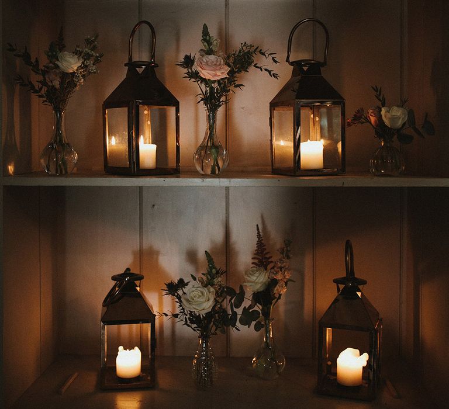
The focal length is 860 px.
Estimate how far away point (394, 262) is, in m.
1.963
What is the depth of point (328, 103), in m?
1.758
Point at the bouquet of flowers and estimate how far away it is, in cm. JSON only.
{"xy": [218, 89], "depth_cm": 177.0}
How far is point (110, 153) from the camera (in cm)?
178.8
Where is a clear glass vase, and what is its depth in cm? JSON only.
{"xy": [210, 149], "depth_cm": 175.6}
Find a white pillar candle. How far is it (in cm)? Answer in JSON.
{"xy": [351, 367], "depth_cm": 177.5}
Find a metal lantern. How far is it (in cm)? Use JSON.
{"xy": [349, 340], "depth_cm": 184.8}
